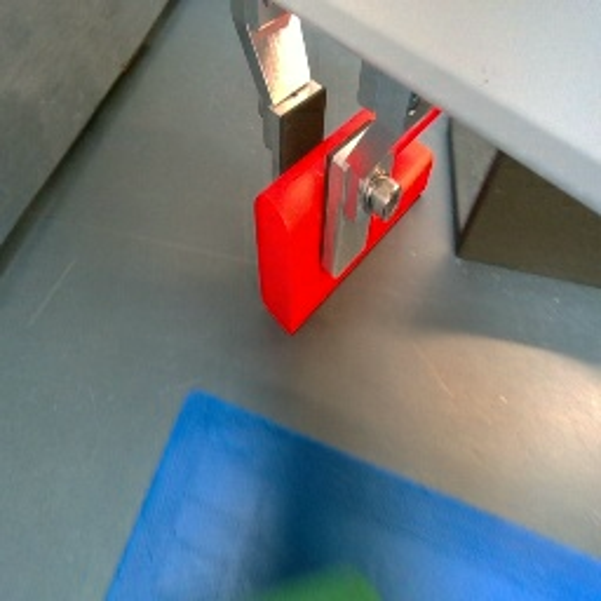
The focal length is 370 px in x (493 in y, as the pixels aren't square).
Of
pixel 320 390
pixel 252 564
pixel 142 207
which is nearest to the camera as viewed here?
pixel 252 564

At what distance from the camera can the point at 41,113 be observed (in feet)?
0.619

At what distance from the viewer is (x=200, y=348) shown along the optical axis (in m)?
0.156

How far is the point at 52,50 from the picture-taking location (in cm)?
19.9

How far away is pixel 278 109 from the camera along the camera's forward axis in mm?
132

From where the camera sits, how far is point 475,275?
0.579ft

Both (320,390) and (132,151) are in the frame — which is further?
(132,151)

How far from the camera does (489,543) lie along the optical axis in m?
0.080

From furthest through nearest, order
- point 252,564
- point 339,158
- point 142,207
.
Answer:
1. point 142,207
2. point 339,158
3. point 252,564

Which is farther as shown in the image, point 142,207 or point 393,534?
point 142,207

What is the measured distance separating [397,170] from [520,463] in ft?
0.358

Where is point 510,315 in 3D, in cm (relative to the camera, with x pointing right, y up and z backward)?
(10.0, -0.4, -16.7)

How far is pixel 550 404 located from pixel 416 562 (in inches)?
4.18

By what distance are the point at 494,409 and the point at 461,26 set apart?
0.398ft

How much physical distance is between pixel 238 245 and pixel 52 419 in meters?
0.095

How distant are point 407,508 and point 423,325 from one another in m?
0.091

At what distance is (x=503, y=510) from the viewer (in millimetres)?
131

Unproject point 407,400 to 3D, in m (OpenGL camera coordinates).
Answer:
(0.046, -0.029, -0.148)

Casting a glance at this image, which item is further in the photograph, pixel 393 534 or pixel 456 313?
pixel 456 313

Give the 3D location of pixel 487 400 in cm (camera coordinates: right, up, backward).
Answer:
(7.9, -3.0, -14.9)

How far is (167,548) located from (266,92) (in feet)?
0.357

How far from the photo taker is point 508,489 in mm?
134

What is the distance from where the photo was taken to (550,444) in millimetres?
142
